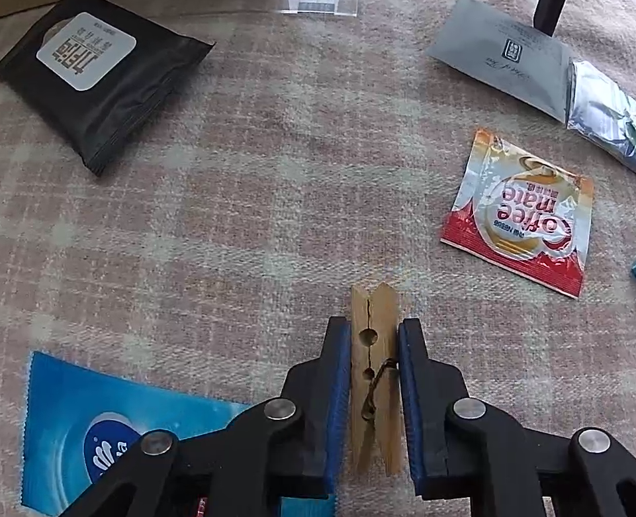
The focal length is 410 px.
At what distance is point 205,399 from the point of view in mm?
128

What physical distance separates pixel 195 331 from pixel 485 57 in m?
0.178

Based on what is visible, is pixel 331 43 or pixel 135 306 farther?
pixel 331 43

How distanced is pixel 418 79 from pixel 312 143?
63mm

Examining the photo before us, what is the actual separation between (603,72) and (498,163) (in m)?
0.121

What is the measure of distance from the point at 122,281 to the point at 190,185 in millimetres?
47

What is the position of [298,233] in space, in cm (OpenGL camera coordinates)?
(-0.7, 0.9, -14.9)

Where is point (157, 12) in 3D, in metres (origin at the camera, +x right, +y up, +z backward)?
(-0.099, 0.138, -0.192)

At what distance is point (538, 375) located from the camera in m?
0.131

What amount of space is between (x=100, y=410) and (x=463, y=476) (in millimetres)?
123

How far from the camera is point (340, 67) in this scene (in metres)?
0.176

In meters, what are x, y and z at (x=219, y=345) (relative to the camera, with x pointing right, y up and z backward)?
(-0.035, -0.030, -0.136)

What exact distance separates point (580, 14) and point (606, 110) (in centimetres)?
10.1

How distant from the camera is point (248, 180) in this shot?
0.513ft

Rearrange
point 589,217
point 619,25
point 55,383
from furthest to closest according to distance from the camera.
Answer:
point 619,25 > point 589,217 > point 55,383

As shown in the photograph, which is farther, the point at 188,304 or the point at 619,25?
the point at 619,25

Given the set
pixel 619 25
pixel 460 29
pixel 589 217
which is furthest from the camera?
pixel 619 25

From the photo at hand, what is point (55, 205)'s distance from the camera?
0.153 meters

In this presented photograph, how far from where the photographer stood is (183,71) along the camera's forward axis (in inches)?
6.47

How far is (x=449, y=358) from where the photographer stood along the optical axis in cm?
13.4

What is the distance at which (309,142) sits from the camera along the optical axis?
0.531 feet

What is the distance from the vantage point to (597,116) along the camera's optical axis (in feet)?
0.528
